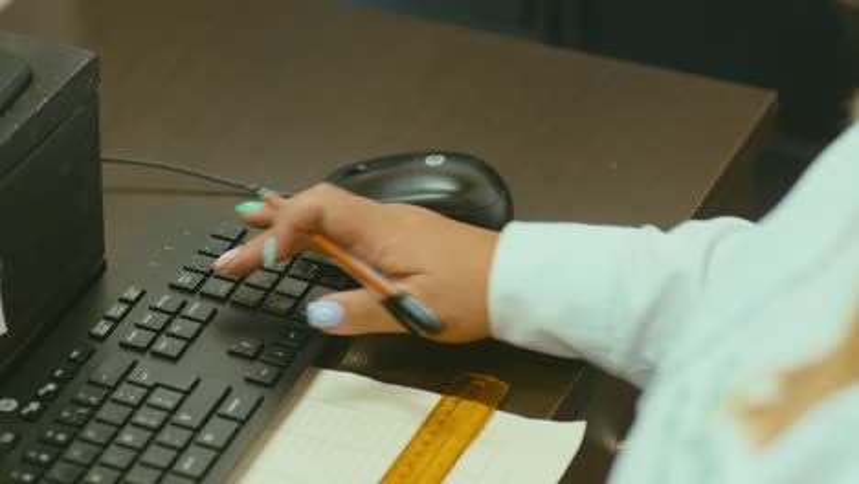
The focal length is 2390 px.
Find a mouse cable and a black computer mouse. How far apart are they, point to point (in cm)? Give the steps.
Mouse cable: pixel (193, 173), depth ~ 146.2 cm
Black computer mouse: pixel (434, 186), depth ~ 136.6 cm
Gap across the image ~ 14.7 cm
Depth gap = 146.2 - 136.6 = 9.6 cm
Total distance = sqrt(gap across the image**2 + depth gap**2) = sqrt(14.7**2 + 9.6**2) = 17.6 cm
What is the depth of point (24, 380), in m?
1.282
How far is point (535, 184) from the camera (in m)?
1.453
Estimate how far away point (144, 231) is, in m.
1.410
